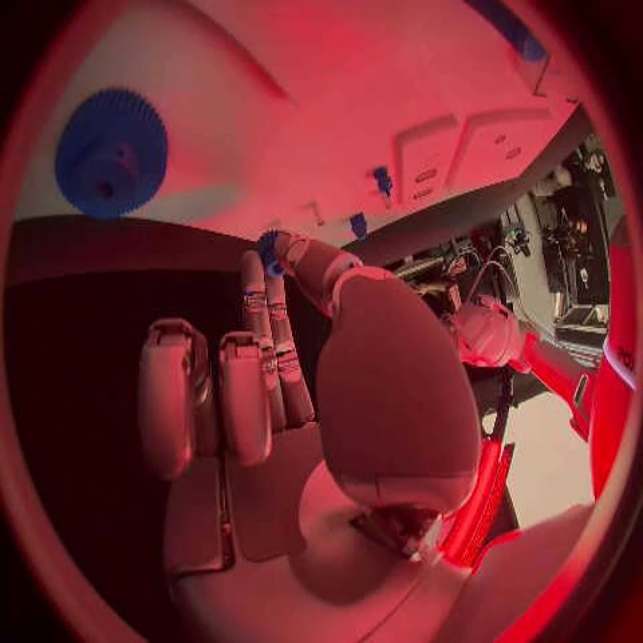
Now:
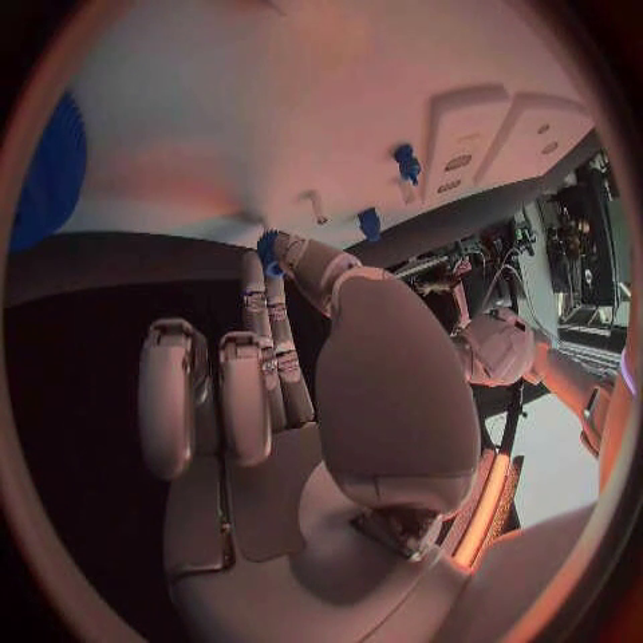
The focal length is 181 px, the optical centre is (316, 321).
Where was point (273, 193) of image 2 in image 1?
[284, 203]
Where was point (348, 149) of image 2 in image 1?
[337, 173]
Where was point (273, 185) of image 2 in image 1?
[284, 197]
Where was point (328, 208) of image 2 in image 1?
[324, 213]
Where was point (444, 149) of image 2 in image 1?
[411, 167]
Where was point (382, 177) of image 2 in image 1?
[365, 190]
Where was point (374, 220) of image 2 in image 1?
[362, 223]
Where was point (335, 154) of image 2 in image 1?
[328, 176]
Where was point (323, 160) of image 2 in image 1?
[320, 180]
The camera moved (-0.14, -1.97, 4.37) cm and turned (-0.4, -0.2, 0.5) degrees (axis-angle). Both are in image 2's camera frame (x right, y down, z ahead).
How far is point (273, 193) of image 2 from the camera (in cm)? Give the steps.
In image 1: (284, 203)
Lens distortion: too large to triangulate
Depth ≈ 10.6 cm
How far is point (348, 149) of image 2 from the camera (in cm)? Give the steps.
In image 1: (337, 173)
Lens distortion: too large to triangulate
Depth ≈ 8.6 cm
